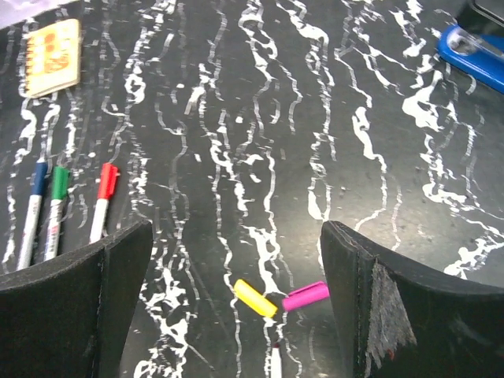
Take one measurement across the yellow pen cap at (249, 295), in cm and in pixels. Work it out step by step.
True size ≈ 4.3 cm
Edges: (235, 284), (273, 315)
Size in pixels = √((273 - 235)² + (315 - 284)²) = 49 px
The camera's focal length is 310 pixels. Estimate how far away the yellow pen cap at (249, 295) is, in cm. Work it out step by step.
Depth = focal length · true size / size in pixels = 310 · 4.3 / 49 = 27.2 cm
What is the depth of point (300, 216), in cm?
28.5
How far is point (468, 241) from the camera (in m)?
0.24
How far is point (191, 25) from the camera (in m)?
0.38
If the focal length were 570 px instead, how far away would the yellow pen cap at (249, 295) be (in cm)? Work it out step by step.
Depth = focal length · true size / size in pixels = 570 · 4.3 / 49 = 50.0 cm
